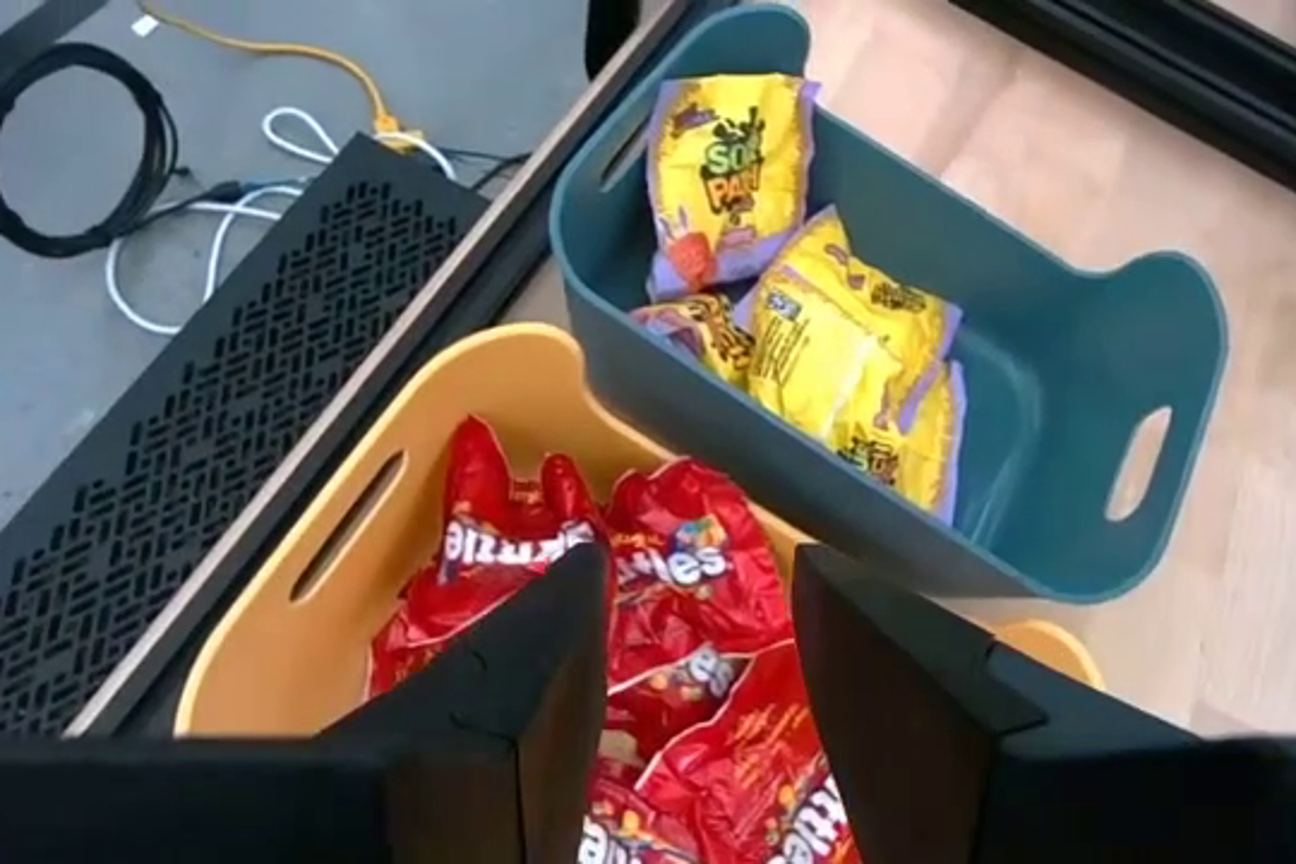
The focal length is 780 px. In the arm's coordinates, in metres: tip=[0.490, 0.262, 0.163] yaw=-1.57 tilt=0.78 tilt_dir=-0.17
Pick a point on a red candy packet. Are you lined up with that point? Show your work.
Red candy packet: at (514, 519)
Where the gripper would land if lowered vertically: (599, 698)
Offset right in the image ≈ -0.031 m
Offset up in the image ≈ 0.044 m
Image right, in the arm's axes = (cos(yaw), sin(yaw)) = (cos(-1.57), sin(-1.57)) = (0.001, -1.000)
Image up, in the arm's axes = (-sin(yaw), cos(yaw)) = (1.000, 0.001)
Move = offset right * image right + offset up * image up = -0.031 * (0.001, -1.000) + 0.044 * (1.000, 0.001) = (0.044, 0.031) m
New position = tip + move = (0.490, 0.262) + (0.044, 0.031) = (0.534, 0.293) m
Distance to move = sqrt(0.044^2 + 0.031^2) = 0.054 m
Lined up (within 0.02 m)? 0.054 >= 0.02, so no
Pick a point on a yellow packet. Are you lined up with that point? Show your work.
Yellow packet: at (728, 154)
Where the gripper would land if lowered vertically: (599, 698)
Offset right in the image ≈ 0.035 m
Offset up in the image ≈ 0.180 m
Image right, in the arm's axes = (cos(yaw), sin(yaw)) = (cos(-1.57), sin(-1.57)) = (0.001, -1.000)
Image up, in the arm's axes = (-sin(yaw), cos(yaw)) = (1.000, 0.001)
Move = offset right * image right + offset up * image up = 0.035 * (0.001, -1.000) + 0.180 * (1.000, 0.001) = (0.180, -0.035) m
New position = tip + move = (0.490, 0.262) + (0.180, -0.035) = (0.670, 0.227) m
Distance to move = sqrt(0.180^2 + (-0.035)^2) = 0.183 m
Lined up (within 0.02 m)? 0.183 >= 0.02, so no
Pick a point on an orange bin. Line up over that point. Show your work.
Orange bin: at (274, 682)
Where the gripper would land if lowered vertically: (599, 698)
Offset right in the image ≈ -0.087 m
Offset up in the image ≈ -0.003 m
Image right, in the arm's axes = (cos(yaw), sin(yaw)) = (cos(-1.57), sin(-1.57)) = (0.001, -1.000)
Image up, in the arm's axes = (-sin(yaw), cos(yaw)) = (1.000, 0.001)
Move = offset right * image right + offset up * image up = -0.087 * (0.001, -1.000) + (-0.003) * (1.000, 0.001) = (-0.003, 0.087) m
New position = tip + move = (0.490, 0.262) + (-0.003, 0.087) = (0.487, 0.349) m
Distance to move = sqrt((-0.003)^2 + 0.087^2) = 0.087 m
Already lined up (within 0.02 m)? 0.087 >= 0.02, so no
